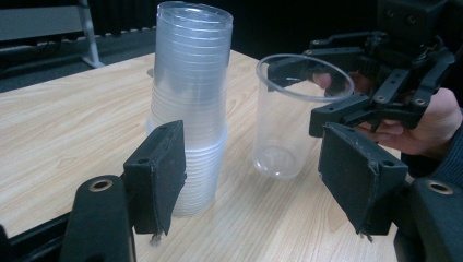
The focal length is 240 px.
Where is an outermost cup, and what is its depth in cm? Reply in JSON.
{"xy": [303, 83], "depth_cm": 20.6}
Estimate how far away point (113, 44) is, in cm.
202.0
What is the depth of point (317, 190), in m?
0.30
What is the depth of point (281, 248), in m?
0.23
